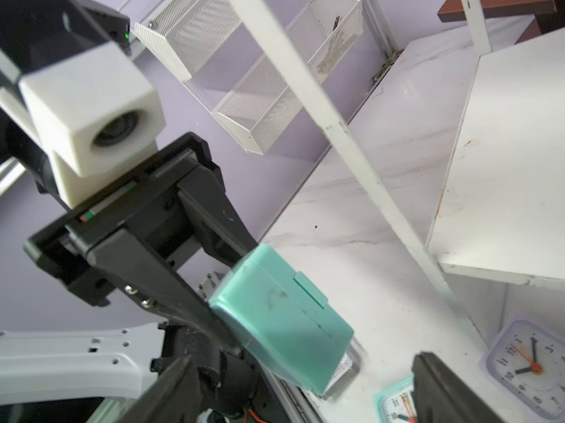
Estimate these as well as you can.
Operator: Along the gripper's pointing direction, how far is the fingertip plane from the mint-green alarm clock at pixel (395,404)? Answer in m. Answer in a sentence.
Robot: In the gripper's forward direction, the gap from the tips to the mint-green alarm clock at pixel (395,404) measures 0.101 m.
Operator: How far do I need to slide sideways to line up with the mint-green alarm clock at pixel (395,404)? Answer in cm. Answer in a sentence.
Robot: With respect to the gripper tips, the lateral displacement of the mint-green alarm clock at pixel (395,404) is 8.7 cm to the right.
